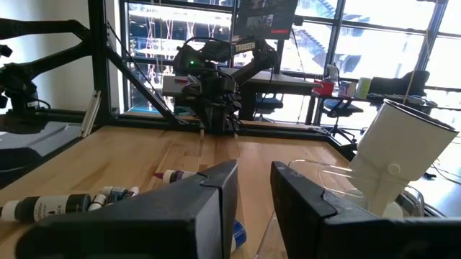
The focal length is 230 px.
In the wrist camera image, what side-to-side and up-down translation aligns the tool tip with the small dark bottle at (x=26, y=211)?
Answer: left: 293 millimetres, then down: 156 millimetres
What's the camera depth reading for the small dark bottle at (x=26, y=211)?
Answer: approximately 313 millimetres
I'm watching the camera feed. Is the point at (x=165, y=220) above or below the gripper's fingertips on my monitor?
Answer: below
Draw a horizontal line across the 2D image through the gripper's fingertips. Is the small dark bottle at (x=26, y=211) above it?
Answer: no
